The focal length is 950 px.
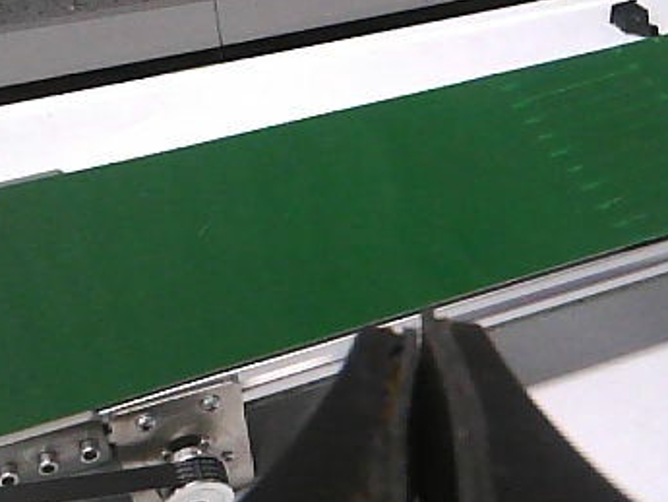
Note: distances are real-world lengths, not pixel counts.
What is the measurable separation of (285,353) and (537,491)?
313 millimetres

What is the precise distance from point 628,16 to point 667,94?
0.199 meters

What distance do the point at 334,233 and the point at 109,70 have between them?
307mm

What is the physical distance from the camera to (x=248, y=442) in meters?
0.403

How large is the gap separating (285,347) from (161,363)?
48 millimetres

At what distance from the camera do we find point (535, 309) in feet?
1.349

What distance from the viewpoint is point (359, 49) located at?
0.679m

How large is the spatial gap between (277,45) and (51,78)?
15.6cm

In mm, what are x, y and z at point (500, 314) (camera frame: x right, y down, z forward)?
(71, 27, 407)

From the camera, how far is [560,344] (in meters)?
0.435

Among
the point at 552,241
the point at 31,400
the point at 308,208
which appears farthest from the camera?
the point at 308,208

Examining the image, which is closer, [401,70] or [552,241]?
[552,241]

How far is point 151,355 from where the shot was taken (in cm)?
38.9

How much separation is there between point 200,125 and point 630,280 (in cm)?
31.4

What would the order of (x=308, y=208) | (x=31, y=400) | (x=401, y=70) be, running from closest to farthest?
(x=31, y=400) < (x=308, y=208) < (x=401, y=70)

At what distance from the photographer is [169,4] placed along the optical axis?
2.102 ft

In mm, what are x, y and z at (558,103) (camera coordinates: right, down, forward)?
(118, -77, 491)

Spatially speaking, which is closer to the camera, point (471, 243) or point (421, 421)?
point (421, 421)

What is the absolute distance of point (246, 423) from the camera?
15.53 inches

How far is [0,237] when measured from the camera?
447 millimetres

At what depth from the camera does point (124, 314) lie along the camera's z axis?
0.407m

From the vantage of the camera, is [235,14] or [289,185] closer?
[289,185]

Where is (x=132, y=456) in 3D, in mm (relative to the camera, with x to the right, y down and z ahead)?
(-76, 78, 382)
